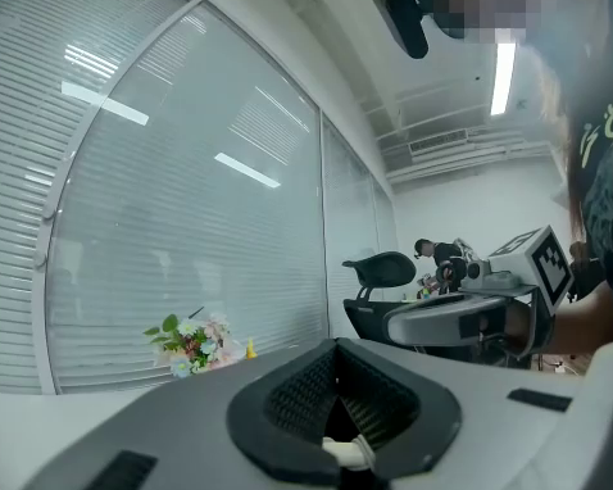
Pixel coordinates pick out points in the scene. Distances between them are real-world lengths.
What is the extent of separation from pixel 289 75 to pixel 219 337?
1508 millimetres

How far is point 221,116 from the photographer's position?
662 millimetres

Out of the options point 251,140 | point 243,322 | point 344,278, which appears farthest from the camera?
point 344,278

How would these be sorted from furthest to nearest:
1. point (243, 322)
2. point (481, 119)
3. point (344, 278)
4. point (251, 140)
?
1. point (481, 119)
2. point (344, 278)
3. point (251, 140)
4. point (243, 322)

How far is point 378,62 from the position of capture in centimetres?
162.4

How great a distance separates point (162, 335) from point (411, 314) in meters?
0.454

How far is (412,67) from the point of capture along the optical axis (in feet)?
5.224

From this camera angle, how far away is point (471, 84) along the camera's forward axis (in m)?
1.501

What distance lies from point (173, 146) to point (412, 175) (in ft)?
10.436

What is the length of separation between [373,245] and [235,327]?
5.136 ft

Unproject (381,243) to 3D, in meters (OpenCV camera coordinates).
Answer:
(0.860, -0.020, 2.112)

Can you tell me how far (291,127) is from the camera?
3.380 ft

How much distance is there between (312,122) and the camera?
123.7 cm

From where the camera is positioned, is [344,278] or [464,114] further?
[464,114]

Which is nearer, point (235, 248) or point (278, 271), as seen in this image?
point (235, 248)

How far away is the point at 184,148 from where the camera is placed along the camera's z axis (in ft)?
1.784

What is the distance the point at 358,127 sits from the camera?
2.080 meters

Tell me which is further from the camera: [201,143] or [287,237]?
[287,237]

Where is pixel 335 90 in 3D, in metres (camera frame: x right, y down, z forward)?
(0.262, -1.636, 1.691)

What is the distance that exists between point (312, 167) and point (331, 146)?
45.6 cm

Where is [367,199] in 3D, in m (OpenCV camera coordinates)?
(0.638, -0.484, 1.937)

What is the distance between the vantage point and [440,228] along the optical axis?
2.568 meters

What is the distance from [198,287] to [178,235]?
6.40 inches
